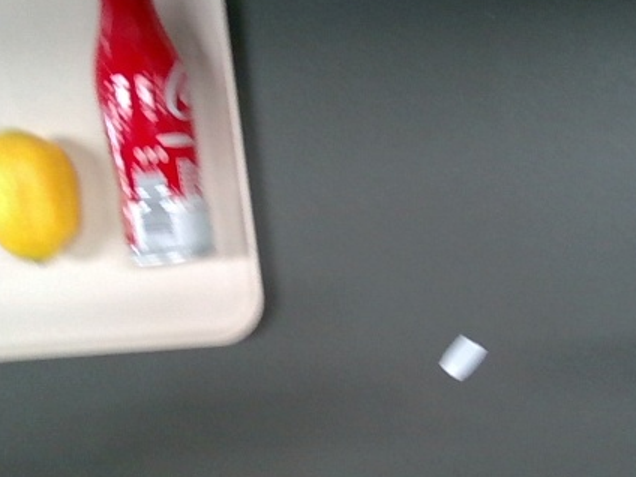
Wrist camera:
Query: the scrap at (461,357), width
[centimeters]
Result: Approx. 2.7 centimeters.
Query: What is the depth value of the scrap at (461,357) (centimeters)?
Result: Approx. 41.4 centimeters.
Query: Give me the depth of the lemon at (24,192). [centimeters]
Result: Approx. 34.2 centimeters.
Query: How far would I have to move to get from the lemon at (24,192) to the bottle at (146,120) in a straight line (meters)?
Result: Approx. 0.085 meters.
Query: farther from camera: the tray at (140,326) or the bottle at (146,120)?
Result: The tray.
